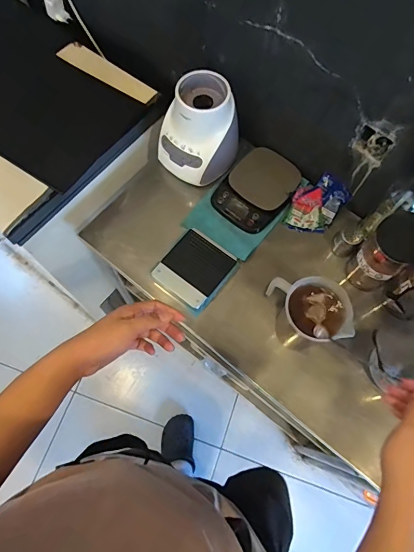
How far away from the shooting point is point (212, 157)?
32.70 inches

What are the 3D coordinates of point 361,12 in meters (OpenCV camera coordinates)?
(0.230, -0.392, 0.563)

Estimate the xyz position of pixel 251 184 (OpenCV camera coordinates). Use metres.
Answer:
(0.101, -0.208, 0.866)

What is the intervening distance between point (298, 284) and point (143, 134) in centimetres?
56.5

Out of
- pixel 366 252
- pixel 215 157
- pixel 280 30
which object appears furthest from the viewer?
pixel 215 157

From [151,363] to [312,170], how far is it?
0.953m

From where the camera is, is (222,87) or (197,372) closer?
(222,87)

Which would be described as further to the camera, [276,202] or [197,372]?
[197,372]

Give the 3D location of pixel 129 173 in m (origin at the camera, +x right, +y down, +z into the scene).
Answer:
(-0.209, -0.277, 1.021)

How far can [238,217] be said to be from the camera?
86.9cm

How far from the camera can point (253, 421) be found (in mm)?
1399

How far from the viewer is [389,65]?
23.35 inches

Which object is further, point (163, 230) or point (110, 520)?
point (163, 230)

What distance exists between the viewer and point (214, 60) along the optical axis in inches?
32.27

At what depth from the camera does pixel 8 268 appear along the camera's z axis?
158.4cm

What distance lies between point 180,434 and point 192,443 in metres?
0.061

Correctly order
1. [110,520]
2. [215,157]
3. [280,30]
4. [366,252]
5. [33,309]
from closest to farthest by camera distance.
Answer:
1. [110,520]
2. [280,30]
3. [366,252]
4. [215,157]
5. [33,309]

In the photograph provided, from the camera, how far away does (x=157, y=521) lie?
0.330 m

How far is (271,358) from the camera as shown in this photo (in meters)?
0.804

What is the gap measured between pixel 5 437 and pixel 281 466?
3.829ft

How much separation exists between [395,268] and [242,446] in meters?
0.942

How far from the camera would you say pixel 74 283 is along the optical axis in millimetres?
1132

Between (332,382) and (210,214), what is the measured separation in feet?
1.478
